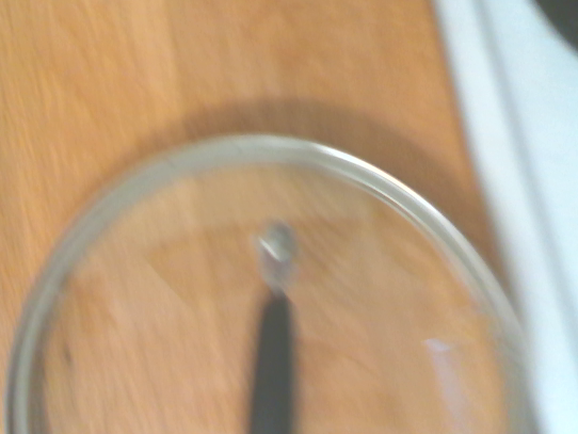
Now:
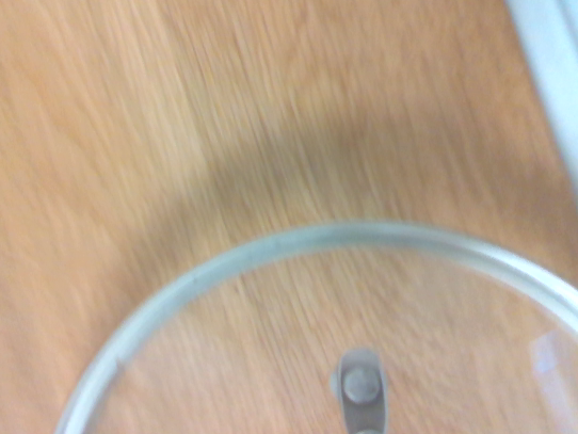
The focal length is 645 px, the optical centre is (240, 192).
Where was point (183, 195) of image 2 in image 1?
[151, 87]
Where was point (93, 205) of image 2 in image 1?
[78, 84]
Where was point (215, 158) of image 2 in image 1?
[181, 62]
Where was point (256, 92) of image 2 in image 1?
[221, 16]
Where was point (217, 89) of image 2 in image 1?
[190, 9]
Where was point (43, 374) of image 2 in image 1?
[16, 211]
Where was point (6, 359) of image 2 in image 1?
out of view
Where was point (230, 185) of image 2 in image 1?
[190, 85]
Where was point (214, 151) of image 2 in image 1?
[181, 57]
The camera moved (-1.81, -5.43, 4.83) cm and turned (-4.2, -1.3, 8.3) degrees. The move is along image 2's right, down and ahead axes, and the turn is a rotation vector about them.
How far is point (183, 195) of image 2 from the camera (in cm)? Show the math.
Match in image 1: (151, 87)
Lens distortion: small
With the camera's turn undone = (151, 87) rotated by (4.2, 1.3, -8.3) degrees = (147, 52)
Shift in y = 52 − 195 = -143 px
Pixels from centre = 52 − 192 = -140 px
Depth = (focal length × move down − pixels from centre × move ahead) / shift = (645 × (-5.43) − (-140) × 4.83) / (-143) = (-3502.35 − (-676.2)) / (-143) = -2826.15 / (-143) = 19.8 cm
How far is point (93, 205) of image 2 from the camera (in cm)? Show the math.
Match in image 1: (78, 84)
Lens distortion: small
With the camera's turn undone = (78, 84) rotated by (4.2, 1.3, -8.3) degrees = (74, 59)
Shift in y = 59 − 205 = -146 px
Pixels from centre = 59 − 192 = -133 px
Depth = (focal length × move down − pixels from centre × move ahead) / shift = (645 × (-5.43) − (-133) × 4.83) / (-146) = (-3502.35 − (-642.39)) / (-146) = -2859.96 / (-146) = 19.6 cm
